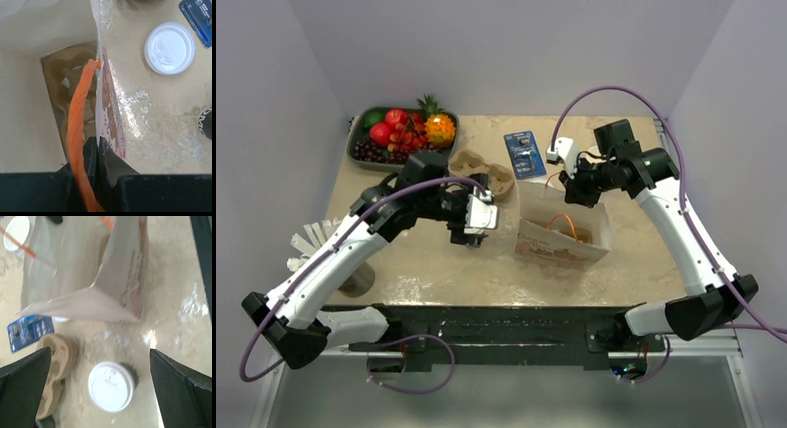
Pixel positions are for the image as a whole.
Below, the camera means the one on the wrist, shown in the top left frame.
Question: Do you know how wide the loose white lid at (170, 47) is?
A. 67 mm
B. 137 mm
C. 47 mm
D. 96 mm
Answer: D

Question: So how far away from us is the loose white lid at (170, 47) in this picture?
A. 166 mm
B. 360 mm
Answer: B

